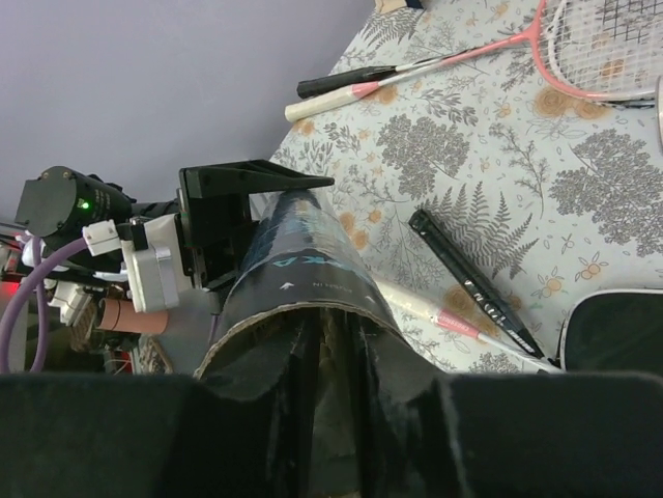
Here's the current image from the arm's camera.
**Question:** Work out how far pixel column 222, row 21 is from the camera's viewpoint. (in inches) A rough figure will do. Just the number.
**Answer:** 25

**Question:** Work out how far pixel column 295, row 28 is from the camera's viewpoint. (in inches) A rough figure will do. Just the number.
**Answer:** 27

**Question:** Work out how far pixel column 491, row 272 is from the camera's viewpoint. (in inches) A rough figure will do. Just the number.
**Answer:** 17

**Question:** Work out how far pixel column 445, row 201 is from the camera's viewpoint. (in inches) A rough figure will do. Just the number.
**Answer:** 19

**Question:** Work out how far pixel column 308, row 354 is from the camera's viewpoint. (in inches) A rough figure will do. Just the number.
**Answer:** 4

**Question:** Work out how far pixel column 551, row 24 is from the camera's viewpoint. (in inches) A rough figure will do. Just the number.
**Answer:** 17

